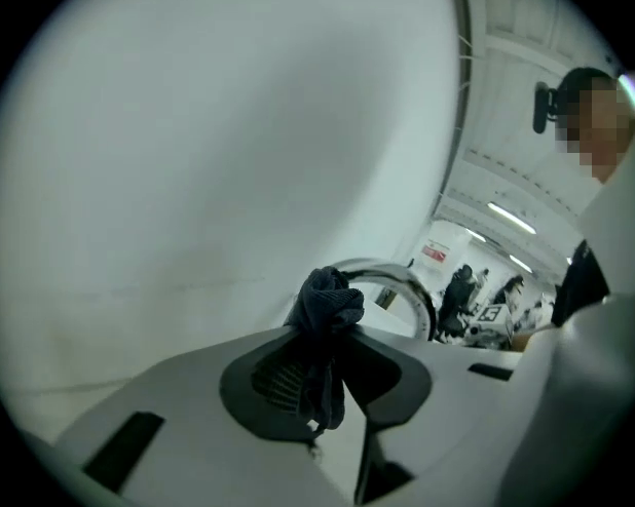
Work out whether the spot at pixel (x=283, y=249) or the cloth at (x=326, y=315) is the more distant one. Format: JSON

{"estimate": "spot at pixel (x=283, y=249)"}

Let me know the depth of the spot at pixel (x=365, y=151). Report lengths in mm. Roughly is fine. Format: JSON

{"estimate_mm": 231}

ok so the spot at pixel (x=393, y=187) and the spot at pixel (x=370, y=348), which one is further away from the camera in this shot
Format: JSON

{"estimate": "spot at pixel (x=393, y=187)"}

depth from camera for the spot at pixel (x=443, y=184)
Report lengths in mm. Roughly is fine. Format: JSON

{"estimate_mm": 2832}

